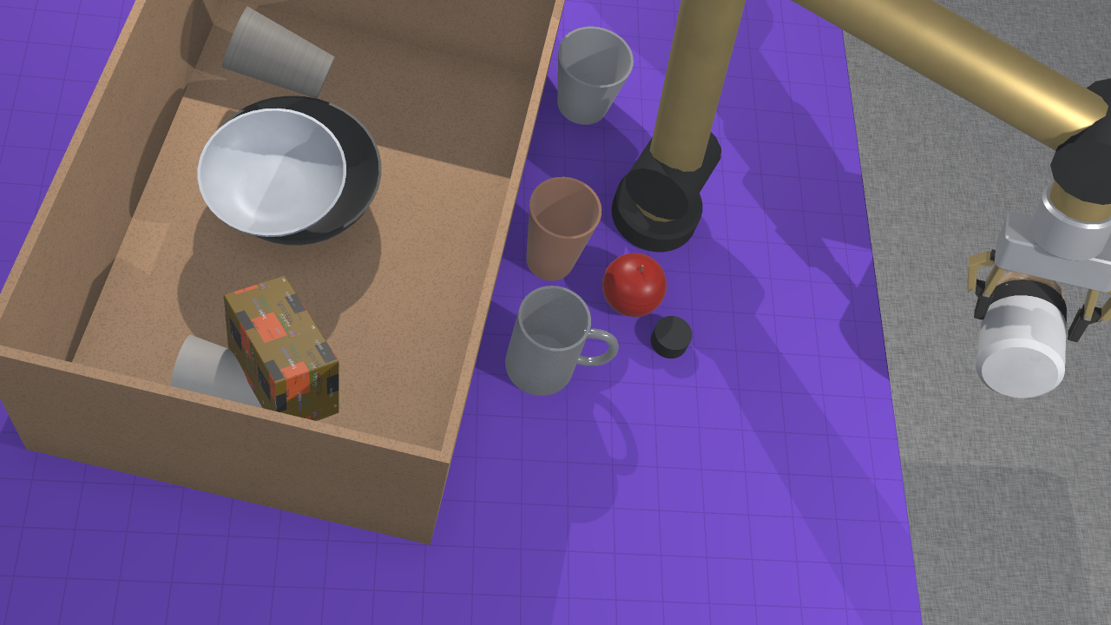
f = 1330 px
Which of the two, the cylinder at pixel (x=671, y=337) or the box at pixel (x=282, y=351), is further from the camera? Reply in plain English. Of the cylinder at pixel (x=671, y=337) and the box at pixel (x=282, y=351), the one sitting further away is the cylinder.
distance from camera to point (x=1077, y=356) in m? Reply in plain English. The range from the camera to point (x=1077, y=356) is 2.57 metres.
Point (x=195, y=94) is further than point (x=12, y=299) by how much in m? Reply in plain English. Point (x=195, y=94) is more remote from the camera than point (x=12, y=299) by 0.38 metres.
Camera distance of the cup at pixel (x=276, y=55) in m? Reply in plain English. The camera is separated from the cup at pixel (x=276, y=55) by 1.40 metres.
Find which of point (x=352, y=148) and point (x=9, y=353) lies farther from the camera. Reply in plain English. From the camera's viewpoint, the farther of point (x=352, y=148) and point (x=9, y=353) is point (x=352, y=148).
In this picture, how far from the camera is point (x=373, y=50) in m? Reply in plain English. Point (x=373, y=50) appears at a camera distance of 1.56 metres.
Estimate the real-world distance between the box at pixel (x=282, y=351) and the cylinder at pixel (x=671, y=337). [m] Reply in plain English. The segment joining the box at pixel (x=282, y=351) and the cylinder at pixel (x=671, y=337) has a length of 0.43 metres.
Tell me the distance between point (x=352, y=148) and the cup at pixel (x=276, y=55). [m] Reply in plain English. The vector from point (x=352, y=148) to the cup at pixel (x=276, y=55) has a length of 0.13 metres.
